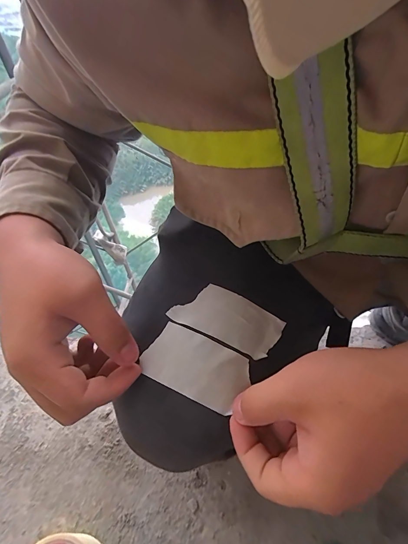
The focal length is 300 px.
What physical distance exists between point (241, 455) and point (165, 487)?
0.226 meters

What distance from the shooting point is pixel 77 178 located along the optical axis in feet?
0.972

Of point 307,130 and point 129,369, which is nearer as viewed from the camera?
point 307,130

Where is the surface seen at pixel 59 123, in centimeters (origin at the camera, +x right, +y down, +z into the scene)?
(-14.8, -15.2, 30.5)

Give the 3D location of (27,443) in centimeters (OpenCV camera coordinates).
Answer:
(-24.9, 24.2, 42.1)

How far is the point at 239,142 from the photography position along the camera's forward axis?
18.2 centimetres

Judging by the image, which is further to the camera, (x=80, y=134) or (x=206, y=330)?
(x=80, y=134)

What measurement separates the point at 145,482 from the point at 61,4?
463 mm

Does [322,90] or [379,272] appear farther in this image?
[379,272]

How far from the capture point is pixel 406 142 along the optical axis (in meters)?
0.161

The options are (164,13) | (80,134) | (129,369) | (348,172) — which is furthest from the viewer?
(80,134)

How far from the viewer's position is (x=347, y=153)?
18.0cm

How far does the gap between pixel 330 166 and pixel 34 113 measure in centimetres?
28.9

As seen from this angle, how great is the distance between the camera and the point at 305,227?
20.4 centimetres

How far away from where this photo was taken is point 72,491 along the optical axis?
374 mm

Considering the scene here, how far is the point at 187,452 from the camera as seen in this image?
0.237 metres

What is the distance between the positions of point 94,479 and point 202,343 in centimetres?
28.7

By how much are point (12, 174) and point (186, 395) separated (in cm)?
23.8

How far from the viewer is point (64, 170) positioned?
28.3 cm

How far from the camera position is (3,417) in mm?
446

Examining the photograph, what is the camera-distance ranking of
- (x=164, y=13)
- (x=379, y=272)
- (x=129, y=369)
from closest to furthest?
(x=164, y=13) < (x=129, y=369) < (x=379, y=272)

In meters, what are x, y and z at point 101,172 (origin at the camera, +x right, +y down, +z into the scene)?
(-0.115, -0.112, 0.335)

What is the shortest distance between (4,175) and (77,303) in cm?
15.9
